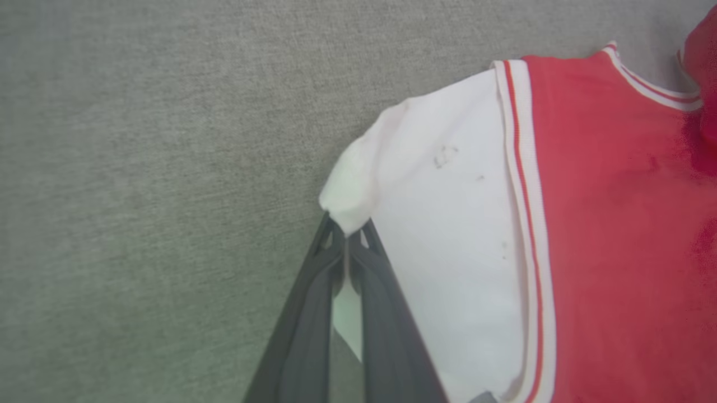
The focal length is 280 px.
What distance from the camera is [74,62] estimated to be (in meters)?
0.100

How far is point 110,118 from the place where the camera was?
100 mm

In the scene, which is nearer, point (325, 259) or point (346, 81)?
point (325, 259)

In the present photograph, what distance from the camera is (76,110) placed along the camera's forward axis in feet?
0.322

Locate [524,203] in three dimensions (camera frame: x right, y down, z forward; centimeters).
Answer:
(8.0, 0.6, 12.9)

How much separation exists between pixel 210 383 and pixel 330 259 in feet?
0.237

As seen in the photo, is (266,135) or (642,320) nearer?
(266,135)

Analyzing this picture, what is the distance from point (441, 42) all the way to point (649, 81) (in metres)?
0.162

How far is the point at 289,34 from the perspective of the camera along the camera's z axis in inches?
4.74

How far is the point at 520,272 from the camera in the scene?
0.124 metres

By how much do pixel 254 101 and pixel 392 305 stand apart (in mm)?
95

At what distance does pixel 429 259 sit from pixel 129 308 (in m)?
0.115

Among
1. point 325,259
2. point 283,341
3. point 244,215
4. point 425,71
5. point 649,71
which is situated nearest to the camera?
point 283,341

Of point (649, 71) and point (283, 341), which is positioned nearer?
point (283, 341)

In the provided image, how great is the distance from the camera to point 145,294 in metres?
0.096

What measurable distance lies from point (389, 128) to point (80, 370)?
0.145m

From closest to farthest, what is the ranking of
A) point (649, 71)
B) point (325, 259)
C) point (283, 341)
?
1. point (283, 341)
2. point (325, 259)
3. point (649, 71)

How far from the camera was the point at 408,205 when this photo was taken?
0.385 feet

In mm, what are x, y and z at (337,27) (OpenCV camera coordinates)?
(-8, -76, 126)

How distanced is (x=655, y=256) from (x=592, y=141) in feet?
0.239

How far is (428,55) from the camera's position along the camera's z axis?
134mm

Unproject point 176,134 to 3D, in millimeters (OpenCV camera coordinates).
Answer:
(-69, -22, 105)

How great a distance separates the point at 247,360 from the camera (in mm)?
101
